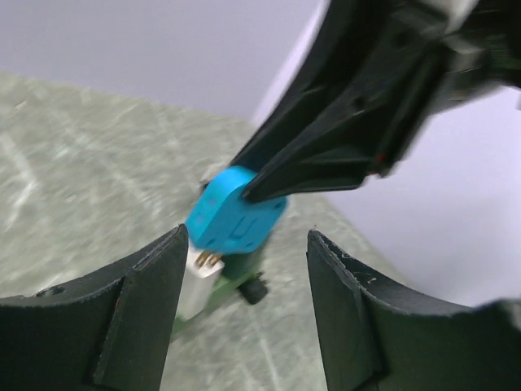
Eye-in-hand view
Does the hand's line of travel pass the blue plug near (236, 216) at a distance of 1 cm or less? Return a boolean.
False

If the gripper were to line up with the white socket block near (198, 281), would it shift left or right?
Left

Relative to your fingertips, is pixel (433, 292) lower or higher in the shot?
Lower

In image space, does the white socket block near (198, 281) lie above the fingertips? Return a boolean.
False

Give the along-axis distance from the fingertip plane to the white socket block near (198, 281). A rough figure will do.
3 cm

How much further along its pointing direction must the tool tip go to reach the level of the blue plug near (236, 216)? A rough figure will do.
3 cm

